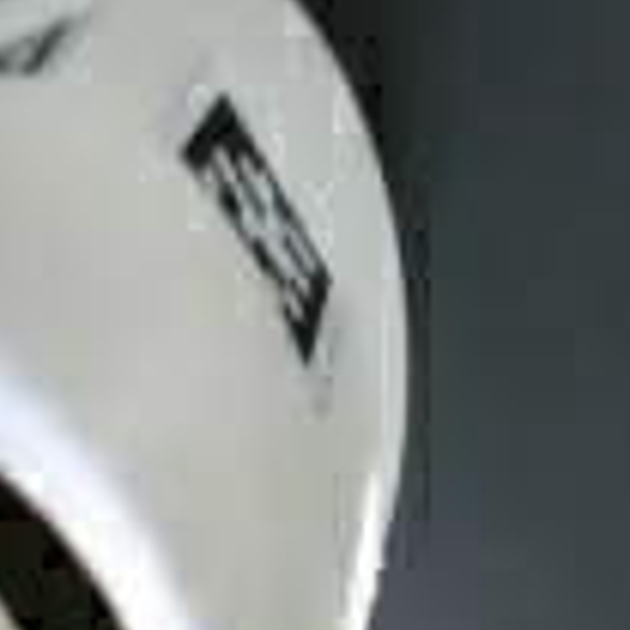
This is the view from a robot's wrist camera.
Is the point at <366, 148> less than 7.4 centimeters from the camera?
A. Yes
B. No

B

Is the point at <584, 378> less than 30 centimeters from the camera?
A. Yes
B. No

A

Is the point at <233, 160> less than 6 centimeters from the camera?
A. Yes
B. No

B

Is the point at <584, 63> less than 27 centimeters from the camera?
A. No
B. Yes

B

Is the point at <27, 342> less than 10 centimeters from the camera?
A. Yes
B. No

A

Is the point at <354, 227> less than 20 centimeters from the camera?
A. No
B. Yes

B

